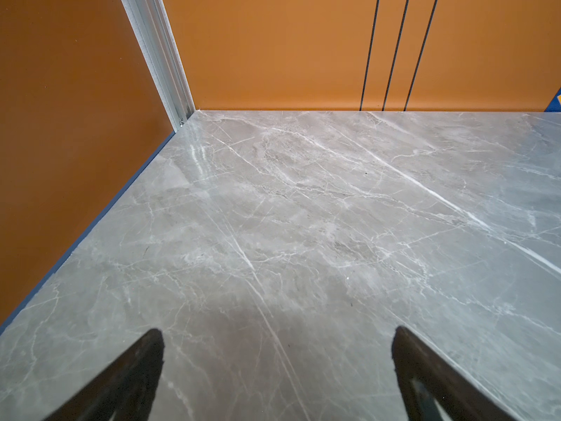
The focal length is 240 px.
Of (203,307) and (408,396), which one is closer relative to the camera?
(408,396)

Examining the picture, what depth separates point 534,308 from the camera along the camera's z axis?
16.8cm

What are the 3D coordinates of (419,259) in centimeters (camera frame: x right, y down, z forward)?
(11.8, 3.9, 20.0)

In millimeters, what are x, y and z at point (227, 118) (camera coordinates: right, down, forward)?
(-91, -148, 400)

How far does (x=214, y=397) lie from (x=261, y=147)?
0.267 metres

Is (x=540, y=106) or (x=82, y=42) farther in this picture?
(x=540, y=106)

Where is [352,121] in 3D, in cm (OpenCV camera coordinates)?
(11.1, -12.8, 36.2)

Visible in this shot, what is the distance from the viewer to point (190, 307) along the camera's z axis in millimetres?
187

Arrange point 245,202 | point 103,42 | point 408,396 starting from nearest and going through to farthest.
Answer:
point 408,396, point 245,202, point 103,42

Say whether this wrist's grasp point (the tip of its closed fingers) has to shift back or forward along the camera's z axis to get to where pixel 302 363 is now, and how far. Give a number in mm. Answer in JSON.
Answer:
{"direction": "forward", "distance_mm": 61}

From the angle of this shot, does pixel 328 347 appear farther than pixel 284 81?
No

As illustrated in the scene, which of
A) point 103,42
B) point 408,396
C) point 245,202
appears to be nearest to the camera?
point 408,396

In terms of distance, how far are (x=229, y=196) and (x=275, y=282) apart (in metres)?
0.116

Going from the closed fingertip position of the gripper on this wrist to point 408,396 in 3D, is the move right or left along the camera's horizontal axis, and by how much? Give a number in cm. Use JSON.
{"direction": "right", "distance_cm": 4.8}

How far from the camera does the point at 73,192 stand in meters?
0.283

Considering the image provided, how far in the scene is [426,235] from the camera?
215 millimetres

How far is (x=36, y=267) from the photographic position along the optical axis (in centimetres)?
24.3

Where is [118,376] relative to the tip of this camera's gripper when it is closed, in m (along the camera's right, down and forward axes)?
(-0.046, -0.005, -0.028)

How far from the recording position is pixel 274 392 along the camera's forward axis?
0.485 ft

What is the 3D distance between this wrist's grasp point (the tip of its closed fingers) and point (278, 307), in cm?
8.8

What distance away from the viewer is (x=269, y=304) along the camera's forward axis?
7.25 inches

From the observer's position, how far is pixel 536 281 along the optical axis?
0.594 feet

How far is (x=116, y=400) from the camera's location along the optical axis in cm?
6.5

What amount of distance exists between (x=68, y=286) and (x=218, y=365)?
0.157m

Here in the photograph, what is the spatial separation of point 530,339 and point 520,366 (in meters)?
0.021

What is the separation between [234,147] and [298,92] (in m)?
0.170

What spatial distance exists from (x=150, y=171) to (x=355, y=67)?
34.4cm
